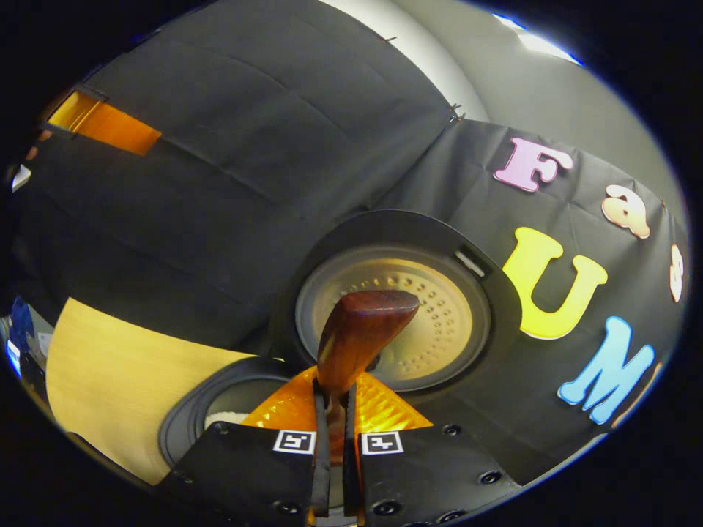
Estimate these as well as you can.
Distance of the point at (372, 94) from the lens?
78.9cm

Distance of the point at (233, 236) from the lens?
73.7cm

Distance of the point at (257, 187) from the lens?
71.8cm

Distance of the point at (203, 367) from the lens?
33.6cm

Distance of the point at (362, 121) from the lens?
82.9cm

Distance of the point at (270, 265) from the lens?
86.5cm

